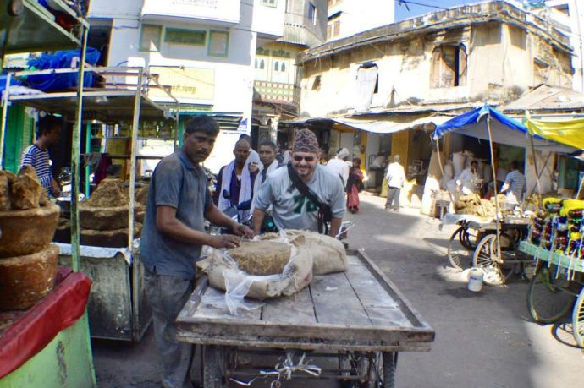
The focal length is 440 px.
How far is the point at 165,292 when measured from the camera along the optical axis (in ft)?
9.31

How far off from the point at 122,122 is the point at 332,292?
523cm

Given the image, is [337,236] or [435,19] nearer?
[337,236]

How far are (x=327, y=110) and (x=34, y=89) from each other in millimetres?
16524

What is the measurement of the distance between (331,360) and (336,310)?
1.84m

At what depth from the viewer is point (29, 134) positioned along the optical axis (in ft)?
38.6

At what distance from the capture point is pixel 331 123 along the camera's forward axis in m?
20.1

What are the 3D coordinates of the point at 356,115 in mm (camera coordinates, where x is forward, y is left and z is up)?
(17864, -2666, 3229)

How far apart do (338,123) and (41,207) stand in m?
17.6

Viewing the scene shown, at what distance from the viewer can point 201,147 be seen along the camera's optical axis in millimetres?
2842

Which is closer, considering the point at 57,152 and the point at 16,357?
the point at 16,357

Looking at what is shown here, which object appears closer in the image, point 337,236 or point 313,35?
point 337,236

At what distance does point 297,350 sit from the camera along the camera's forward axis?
247 cm

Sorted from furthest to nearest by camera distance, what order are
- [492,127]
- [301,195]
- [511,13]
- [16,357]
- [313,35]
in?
[313,35] > [511,13] > [492,127] > [301,195] > [16,357]

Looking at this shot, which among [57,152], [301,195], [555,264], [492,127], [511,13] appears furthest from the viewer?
[511,13]

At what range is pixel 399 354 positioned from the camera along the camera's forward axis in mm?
4223

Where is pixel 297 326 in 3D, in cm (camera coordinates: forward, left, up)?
(206, -3, -62)

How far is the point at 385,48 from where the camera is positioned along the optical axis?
57.3ft

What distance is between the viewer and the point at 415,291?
636 centimetres

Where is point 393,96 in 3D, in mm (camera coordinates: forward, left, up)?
(17028, -4002, 3811)

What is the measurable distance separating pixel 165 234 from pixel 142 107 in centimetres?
341

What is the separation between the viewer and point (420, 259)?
8.27 metres

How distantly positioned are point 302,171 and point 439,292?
3.74 metres
